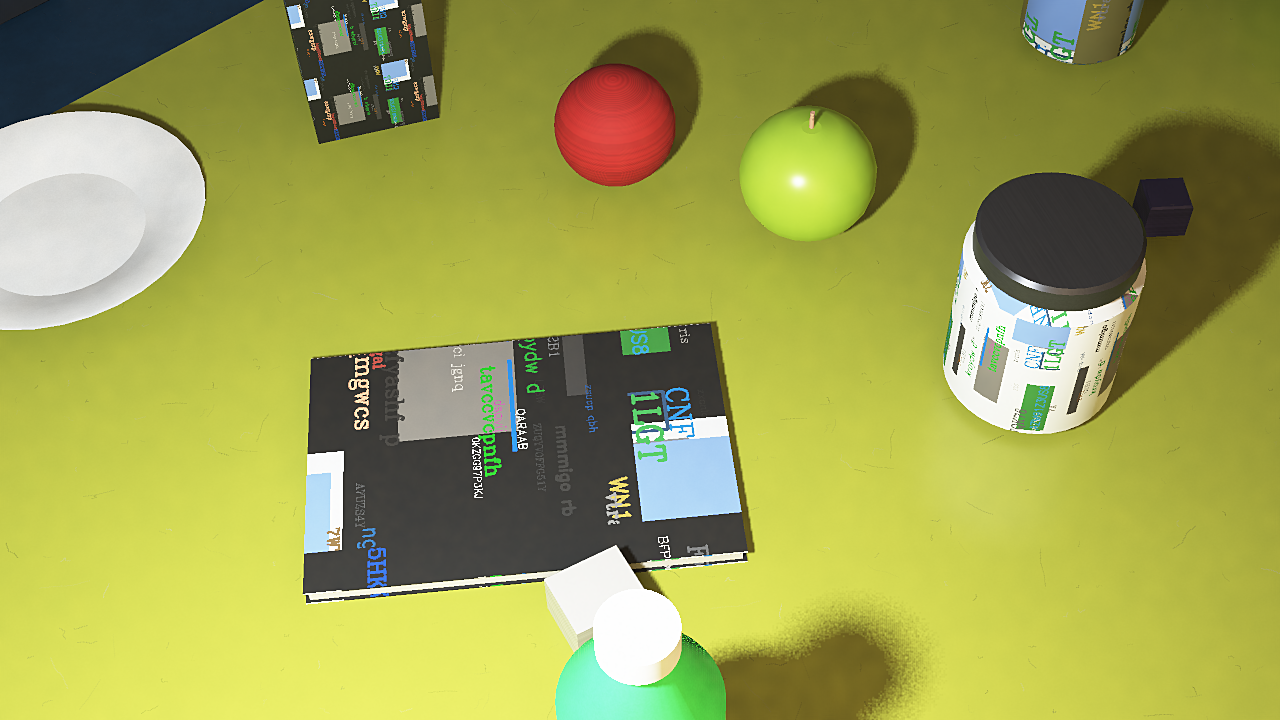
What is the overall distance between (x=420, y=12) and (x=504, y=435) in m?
0.251

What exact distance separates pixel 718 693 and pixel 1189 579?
27.8 centimetres

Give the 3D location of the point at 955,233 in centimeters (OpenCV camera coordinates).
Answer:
(17.1, -6.8, 90.5)

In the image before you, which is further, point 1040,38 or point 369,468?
point 1040,38

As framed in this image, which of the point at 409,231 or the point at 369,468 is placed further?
the point at 409,231

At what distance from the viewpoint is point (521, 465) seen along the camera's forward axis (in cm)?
80.3

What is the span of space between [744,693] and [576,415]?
16.7 cm

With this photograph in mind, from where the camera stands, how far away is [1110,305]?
0.752 meters

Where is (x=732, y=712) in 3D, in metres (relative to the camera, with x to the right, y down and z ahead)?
(0.040, 0.153, 0.728)

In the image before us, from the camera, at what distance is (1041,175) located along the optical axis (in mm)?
782

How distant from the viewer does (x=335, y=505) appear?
0.791 meters

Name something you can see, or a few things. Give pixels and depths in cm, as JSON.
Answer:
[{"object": "book", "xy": [516, 462], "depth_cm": 80.4}, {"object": "block", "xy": [1163, 206], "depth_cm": 88.2}]

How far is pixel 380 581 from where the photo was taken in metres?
0.763

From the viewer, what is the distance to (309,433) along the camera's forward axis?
32.20 inches

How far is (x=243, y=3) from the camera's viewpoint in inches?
90.37

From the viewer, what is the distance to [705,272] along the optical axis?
0.891 metres

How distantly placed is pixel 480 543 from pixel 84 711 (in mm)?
188
